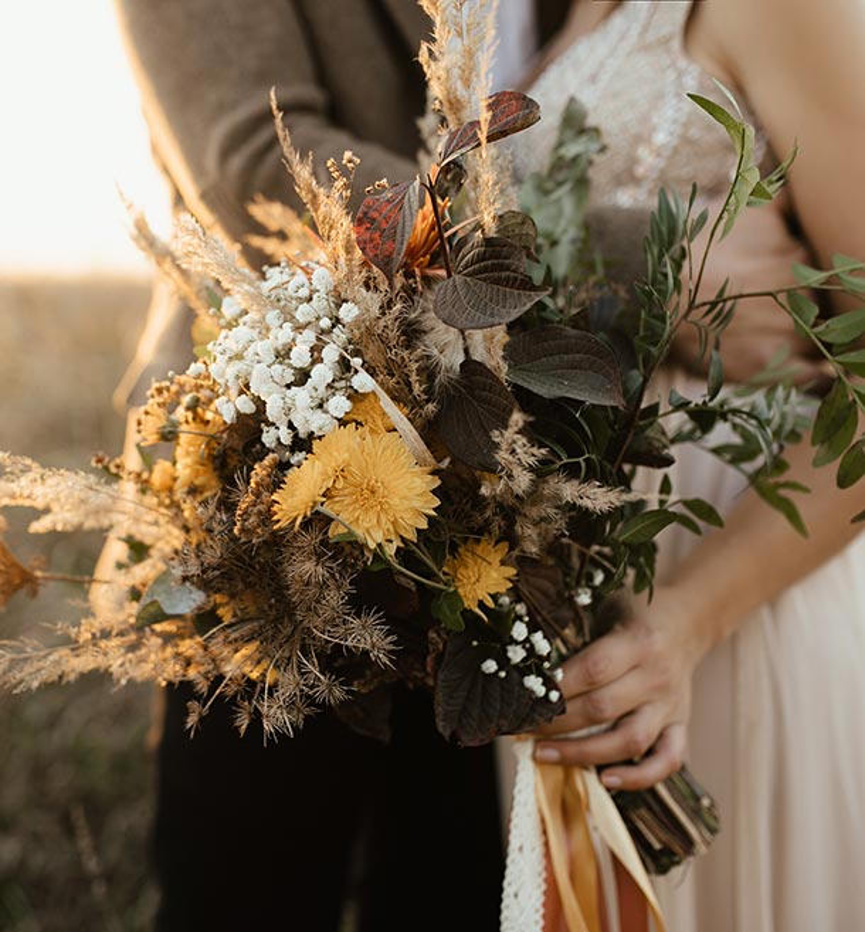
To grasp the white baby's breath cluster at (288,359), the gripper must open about 9 cm.
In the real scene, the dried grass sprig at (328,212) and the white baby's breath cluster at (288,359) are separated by 8 cm, point to point.
